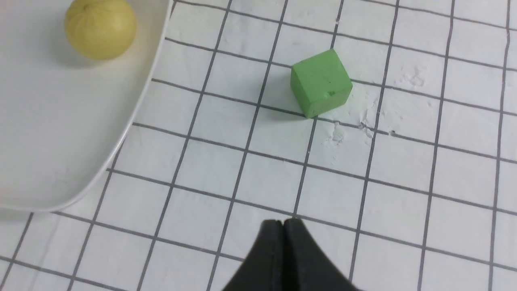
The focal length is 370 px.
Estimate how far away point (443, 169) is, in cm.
28.9
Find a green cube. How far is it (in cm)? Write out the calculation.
Position in the image: (320, 79)
Edges: (308, 58), (333, 108)
Size in the image = √((333 − 308)² + (108 − 58)²) = 56 px
Physical size ≈ 4.4 cm
Depth = focal length × physical size / size in the image = 370 × 4.4 / 56 = 29.1 cm
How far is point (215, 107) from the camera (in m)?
0.308
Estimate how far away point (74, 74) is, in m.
0.310
